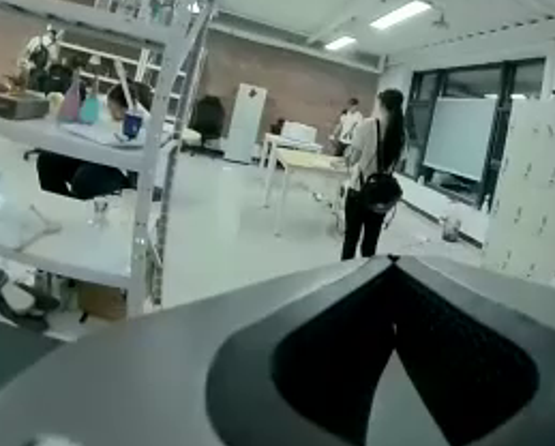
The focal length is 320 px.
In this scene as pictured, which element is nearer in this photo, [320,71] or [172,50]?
[172,50]

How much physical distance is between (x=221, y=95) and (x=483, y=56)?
14.853 ft

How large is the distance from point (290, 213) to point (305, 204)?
0.50 m

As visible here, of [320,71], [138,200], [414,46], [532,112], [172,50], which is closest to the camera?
[172,50]

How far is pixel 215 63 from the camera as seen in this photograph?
553.6 centimetres

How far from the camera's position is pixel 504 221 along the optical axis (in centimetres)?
272.4

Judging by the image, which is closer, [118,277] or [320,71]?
[118,277]

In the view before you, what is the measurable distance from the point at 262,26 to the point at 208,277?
15.273 feet

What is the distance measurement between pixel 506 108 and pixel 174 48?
423.4 centimetres

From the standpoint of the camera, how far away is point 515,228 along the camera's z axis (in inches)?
102.49

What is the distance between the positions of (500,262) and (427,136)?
294.5 centimetres

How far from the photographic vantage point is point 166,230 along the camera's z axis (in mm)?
1774

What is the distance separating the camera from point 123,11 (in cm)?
92.9

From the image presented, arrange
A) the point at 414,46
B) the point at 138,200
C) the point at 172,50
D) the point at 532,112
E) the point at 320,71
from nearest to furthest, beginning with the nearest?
the point at 172,50
the point at 138,200
the point at 532,112
the point at 414,46
the point at 320,71

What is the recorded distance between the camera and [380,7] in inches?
132.89

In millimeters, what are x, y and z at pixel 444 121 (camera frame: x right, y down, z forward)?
(2681, -1560, 4615)

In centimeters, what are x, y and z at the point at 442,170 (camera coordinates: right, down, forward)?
(259.2, -72.8, 471.8)

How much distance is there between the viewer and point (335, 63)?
5.32 metres

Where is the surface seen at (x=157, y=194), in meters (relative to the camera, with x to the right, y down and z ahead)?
(-1.350, -0.274, 3.845)

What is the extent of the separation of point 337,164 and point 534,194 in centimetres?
208.8

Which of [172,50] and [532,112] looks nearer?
[172,50]

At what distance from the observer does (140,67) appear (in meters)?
5.56

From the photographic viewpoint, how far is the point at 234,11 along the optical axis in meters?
5.23
